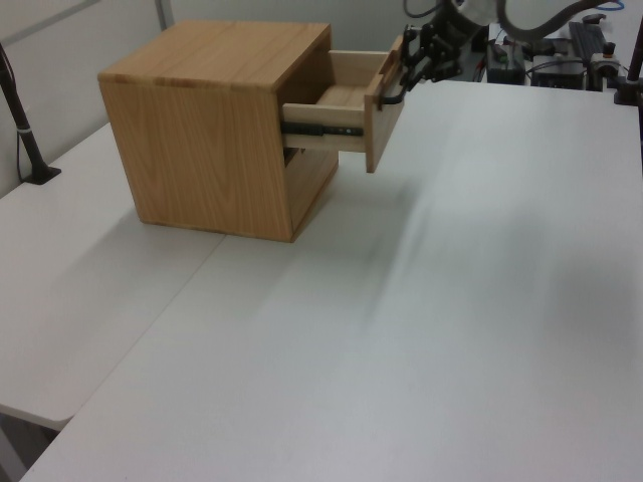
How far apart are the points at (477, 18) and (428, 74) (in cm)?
14.6
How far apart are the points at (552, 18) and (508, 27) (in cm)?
6.2
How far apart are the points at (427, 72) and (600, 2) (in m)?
0.34
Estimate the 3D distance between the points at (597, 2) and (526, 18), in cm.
9.2
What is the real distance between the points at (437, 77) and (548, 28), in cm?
26.9
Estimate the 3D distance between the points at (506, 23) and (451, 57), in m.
0.20
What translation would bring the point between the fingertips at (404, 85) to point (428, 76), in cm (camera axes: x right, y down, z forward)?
4.1, -0.9, -3.1
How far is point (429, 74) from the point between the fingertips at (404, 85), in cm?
5.5
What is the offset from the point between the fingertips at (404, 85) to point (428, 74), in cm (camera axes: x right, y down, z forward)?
3.9, -1.0, -3.9
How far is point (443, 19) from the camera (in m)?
1.04
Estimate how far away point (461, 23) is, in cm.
102.5
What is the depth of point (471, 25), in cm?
104.1
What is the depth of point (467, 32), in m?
1.04
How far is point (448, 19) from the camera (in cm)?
103.3
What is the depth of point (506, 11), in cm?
89.2
